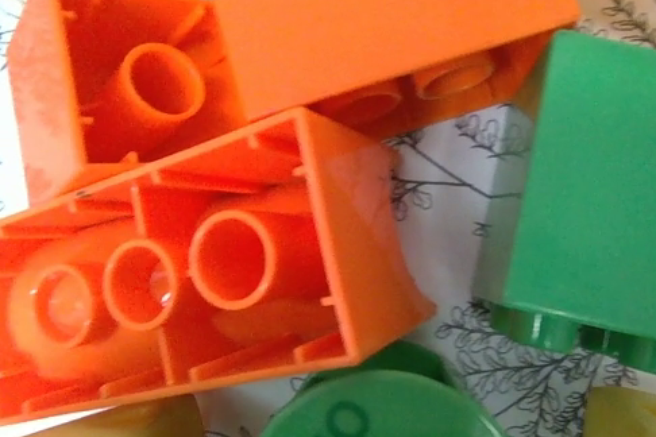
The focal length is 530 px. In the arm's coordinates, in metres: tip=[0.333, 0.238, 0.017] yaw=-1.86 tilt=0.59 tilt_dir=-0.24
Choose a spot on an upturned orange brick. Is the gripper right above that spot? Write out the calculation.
Upturned orange brick: at (181, 282)
Where the gripper would land: (394, 414)
Offset right in the picture ≈ -0.029 m
Offset up in the picture ≈ 0.024 m
Picture right, in the arm's axes = (cos(yaw), sin(yaw)) = (cos(-1.86), sin(-1.86)) = (-0.285, -0.958)
Picture up, in the arm's axes = (-sin(yaw), cos(yaw)) = (0.958, -0.285)
Move = offset right * picture right + offset up * picture up = -0.029 * (-0.285, -0.958) + 0.024 * (0.958, -0.285) = (0.031, 0.021) m
Goal = tip + move = (0.333, 0.238) + (0.031, 0.021) = (0.364, 0.259) m
Distance to move = sqrt(0.031^2 + 0.021^2) = 0.037 m
Lined up (within 0.02 m)? 0.037 >= 0.02, so no
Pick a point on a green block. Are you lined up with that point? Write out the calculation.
Green block: at (633, 201)
Where the gripper would land: (394, 414)
Offset right in the picture ≈ 0.032 m
Offset up in the picture ≈ 0.032 m
Picture right, in the arm's axes = (cos(yaw), sin(yaw)) = (cos(-1.86), sin(-1.86)) = (-0.285, -0.958)
Picture up, in the arm's axes = (-sin(yaw), cos(yaw)) = (0.958, -0.285)
Move = offset right * picture right + offset up * picture up = 0.032 * (-0.285, -0.958) + 0.032 * (0.958, -0.285) = (0.022, -0.040) m
Goal = tip + move = (0.333, 0.238) + (0.022, -0.040) = (0.355, 0.198) m
Distance to move = sqrt(0.022^2 + (-0.040)^2) = 0.046 m
Lined up (within 0.02 m)? 0.046 >= 0.02, so no
